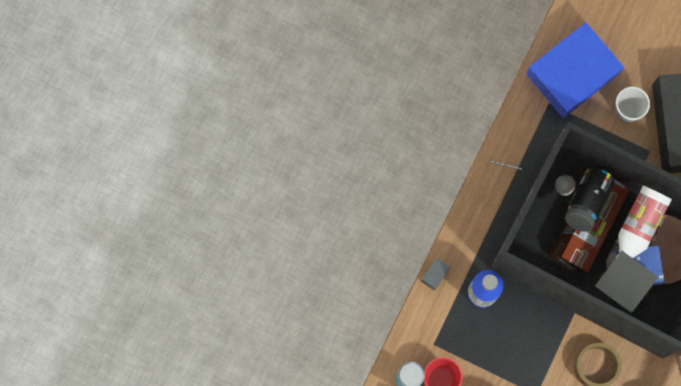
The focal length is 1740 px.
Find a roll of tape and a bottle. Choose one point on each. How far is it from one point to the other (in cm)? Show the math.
Roll of tape: pixel (605, 349), depth ≈ 357.1 cm
Bottle: pixel (642, 221), depth ≈ 345.2 cm
Offset in the image plane ≈ 27.0 cm
Depth offset = 357.1 − 345.2 = 11.9 cm
Distance = √(offset in the image plane² + depth offset²) = √(27.0² + 11.9²) = 29.5 cm
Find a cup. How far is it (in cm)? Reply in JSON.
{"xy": [631, 104], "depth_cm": 368.9}
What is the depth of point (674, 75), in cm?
362.1
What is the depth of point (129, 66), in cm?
454.8
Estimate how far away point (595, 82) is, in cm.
363.6
